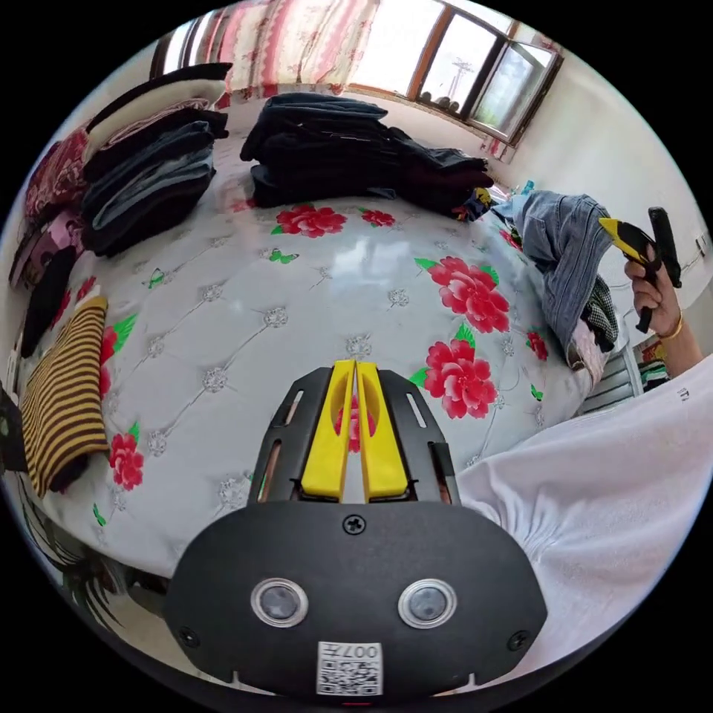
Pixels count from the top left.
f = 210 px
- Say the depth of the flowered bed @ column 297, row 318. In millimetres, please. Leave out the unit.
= 333
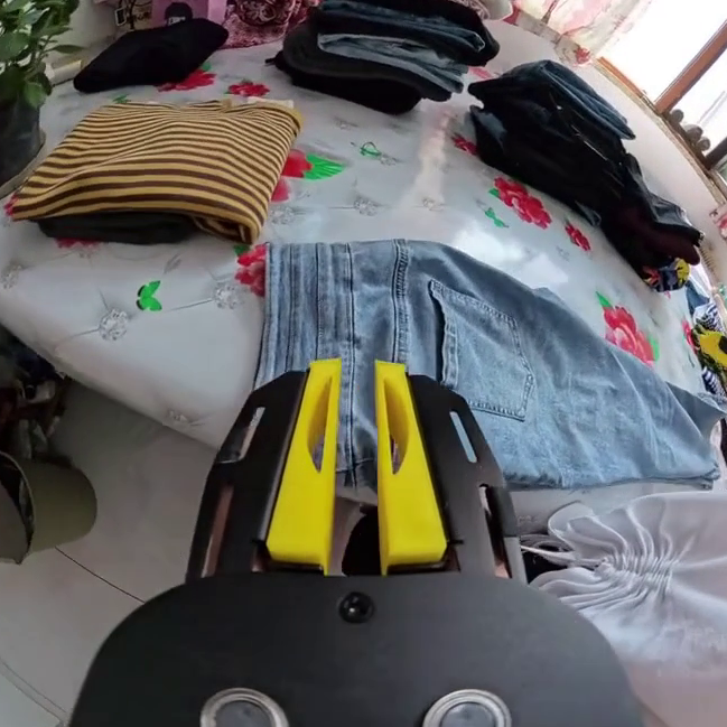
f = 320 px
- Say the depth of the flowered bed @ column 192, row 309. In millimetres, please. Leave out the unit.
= 350
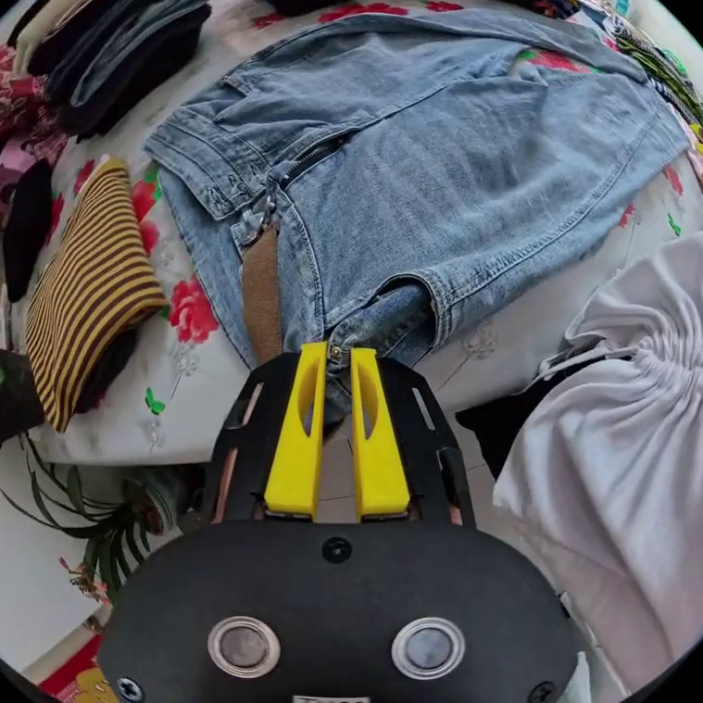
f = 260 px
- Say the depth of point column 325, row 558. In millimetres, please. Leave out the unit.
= 45
